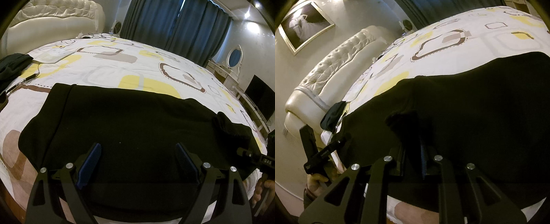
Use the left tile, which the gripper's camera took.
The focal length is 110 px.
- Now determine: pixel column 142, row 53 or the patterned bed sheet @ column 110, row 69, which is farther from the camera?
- Pixel column 142, row 53
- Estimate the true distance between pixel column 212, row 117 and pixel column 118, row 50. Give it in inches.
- 24.3 in
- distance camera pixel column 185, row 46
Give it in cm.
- 231.0 cm
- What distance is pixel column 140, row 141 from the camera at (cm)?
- 13.8 cm
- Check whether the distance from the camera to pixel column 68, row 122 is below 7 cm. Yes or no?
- No
